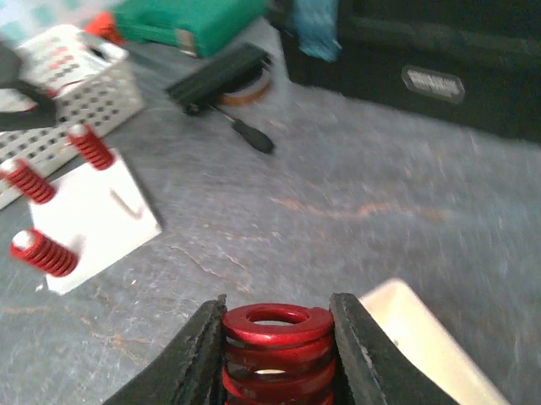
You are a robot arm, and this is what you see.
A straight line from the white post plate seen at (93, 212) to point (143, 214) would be 6.6 cm long.
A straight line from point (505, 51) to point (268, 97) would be 27.1 cm long.
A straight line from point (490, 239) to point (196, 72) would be 40.9 cm long.
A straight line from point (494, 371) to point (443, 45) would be 27.2 cm long.
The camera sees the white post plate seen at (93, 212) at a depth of 37.2 cm.
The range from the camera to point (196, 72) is 46.4 cm.
